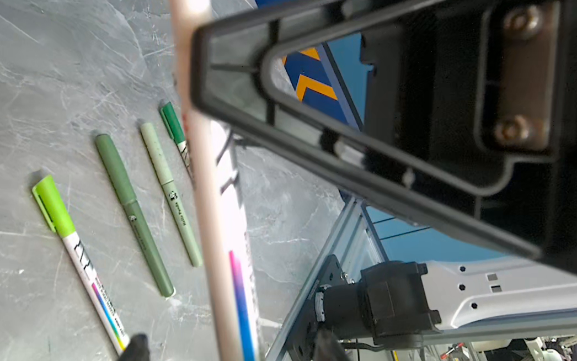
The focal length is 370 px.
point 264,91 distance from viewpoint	2.7 inches
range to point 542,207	3.5 inches
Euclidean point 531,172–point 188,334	12.0 inches
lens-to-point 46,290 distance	9.1 inches
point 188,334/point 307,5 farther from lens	Point 188,334
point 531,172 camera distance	3.5 inches
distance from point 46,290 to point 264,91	9.4 inches
